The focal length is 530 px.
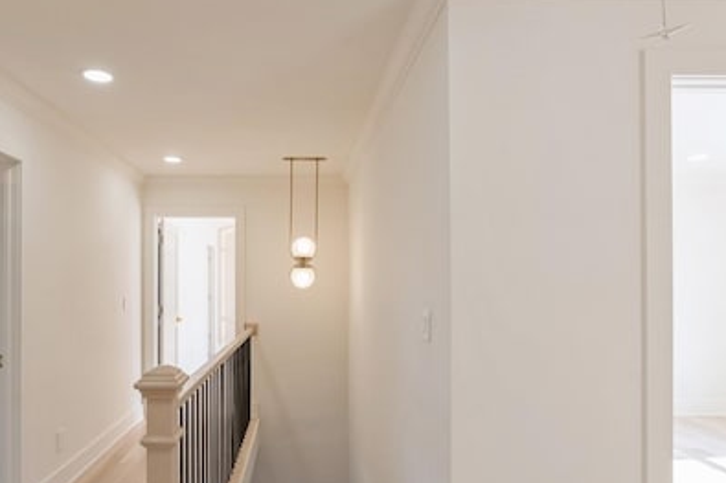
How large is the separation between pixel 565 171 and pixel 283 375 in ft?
12.7

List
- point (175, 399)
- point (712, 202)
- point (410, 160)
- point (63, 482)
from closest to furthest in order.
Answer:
point (175, 399) < point (410, 160) < point (63, 482) < point (712, 202)

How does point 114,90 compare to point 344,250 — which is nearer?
point 114,90

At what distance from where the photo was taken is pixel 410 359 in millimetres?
2468

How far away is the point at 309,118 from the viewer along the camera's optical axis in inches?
137

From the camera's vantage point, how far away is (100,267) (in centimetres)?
395

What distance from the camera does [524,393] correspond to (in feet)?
6.00

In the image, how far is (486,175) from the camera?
188 cm

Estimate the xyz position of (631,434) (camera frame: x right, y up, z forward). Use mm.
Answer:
(878, -650, 1859)

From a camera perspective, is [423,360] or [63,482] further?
[63,482]

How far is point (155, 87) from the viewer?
110 inches

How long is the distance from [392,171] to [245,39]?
106 cm

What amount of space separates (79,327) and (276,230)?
2.25 m

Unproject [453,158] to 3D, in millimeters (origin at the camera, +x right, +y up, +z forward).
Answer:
(290, 271, 1868)

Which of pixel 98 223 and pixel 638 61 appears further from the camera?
pixel 98 223

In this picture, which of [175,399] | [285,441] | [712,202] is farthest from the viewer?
[712,202]

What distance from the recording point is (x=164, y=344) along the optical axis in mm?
5356

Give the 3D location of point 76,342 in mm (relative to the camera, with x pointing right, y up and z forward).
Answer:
(-1983, -698, 3377)

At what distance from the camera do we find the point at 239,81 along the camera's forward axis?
2.76 meters

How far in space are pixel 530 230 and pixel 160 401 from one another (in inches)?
53.2

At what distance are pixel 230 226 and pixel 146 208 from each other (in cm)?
169

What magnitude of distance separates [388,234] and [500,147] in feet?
4.12

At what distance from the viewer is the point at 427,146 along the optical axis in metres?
2.18
